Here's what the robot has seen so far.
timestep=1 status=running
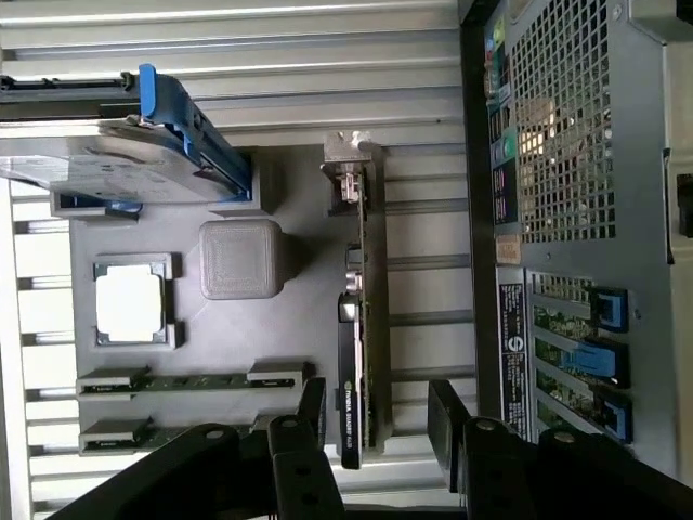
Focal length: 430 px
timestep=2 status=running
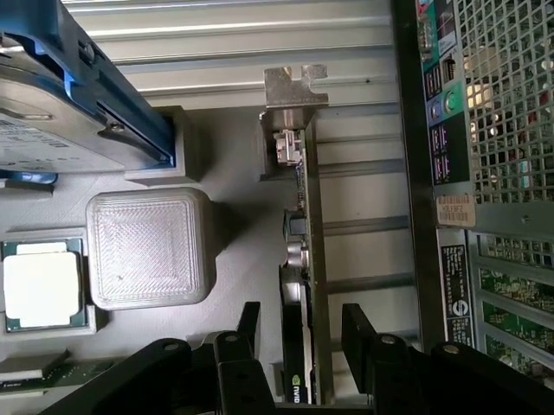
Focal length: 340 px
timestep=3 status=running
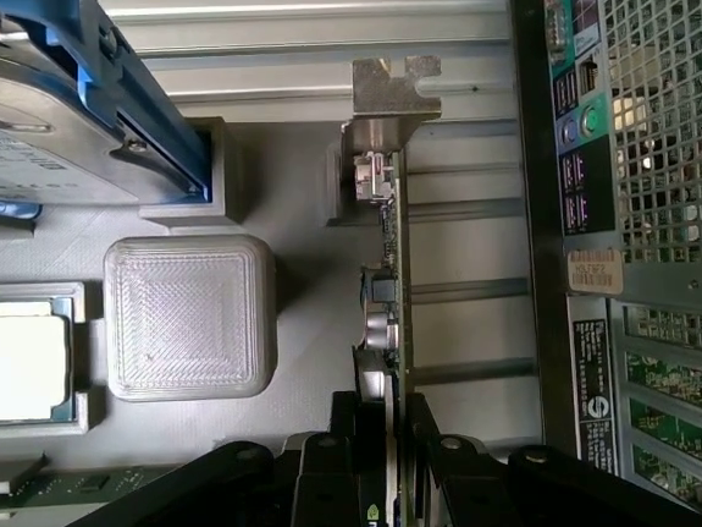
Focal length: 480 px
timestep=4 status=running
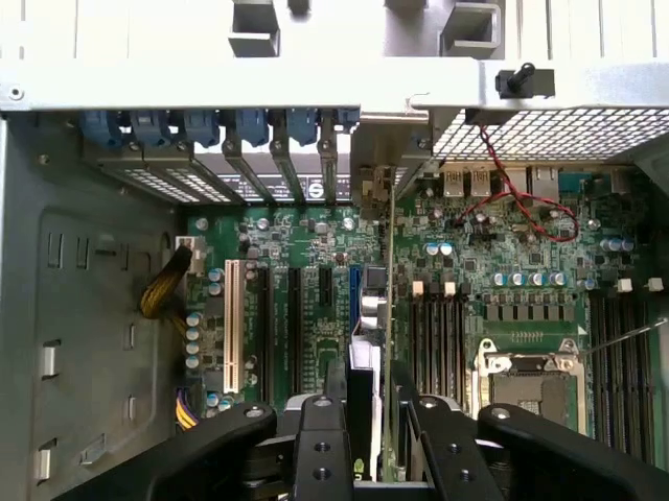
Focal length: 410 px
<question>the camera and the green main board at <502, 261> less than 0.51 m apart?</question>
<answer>Yes.</answer>
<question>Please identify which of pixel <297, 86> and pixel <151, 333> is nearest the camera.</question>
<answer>pixel <297, 86></answer>
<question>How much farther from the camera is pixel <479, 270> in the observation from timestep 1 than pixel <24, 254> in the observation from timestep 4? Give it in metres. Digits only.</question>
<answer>0.139</answer>
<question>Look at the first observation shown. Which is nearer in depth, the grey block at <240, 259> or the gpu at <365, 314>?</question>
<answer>grey block</answer>
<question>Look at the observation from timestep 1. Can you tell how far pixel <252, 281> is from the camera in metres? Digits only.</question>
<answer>0.153</answer>
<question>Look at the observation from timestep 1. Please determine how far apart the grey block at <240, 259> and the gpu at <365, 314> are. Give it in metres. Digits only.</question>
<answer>0.085</answer>
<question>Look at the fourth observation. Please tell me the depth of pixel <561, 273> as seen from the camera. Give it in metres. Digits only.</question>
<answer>0.271</answer>
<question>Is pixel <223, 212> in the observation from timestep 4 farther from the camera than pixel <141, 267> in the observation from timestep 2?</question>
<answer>Yes.</answer>
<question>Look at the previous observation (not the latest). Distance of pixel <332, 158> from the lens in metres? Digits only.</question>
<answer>0.187</answer>
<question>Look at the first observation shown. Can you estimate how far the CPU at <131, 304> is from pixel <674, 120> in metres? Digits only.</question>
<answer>0.288</answer>
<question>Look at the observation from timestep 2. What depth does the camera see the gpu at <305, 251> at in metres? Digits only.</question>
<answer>0.144</answer>
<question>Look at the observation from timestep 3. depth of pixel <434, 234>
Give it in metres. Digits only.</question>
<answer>0.235</answer>
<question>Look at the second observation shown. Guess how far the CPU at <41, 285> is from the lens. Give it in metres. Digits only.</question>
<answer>0.196</answer>
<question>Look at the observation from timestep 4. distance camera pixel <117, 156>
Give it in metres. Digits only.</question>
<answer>0.174</answer>
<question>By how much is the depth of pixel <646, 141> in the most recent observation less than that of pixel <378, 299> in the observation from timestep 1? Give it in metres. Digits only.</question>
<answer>0.079</answer>
